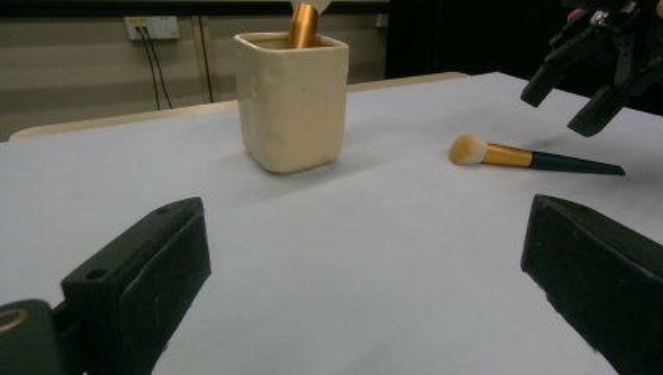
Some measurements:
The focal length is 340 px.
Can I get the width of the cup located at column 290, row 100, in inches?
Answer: 3.7 inches
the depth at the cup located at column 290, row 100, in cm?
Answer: 26.9 centimeters
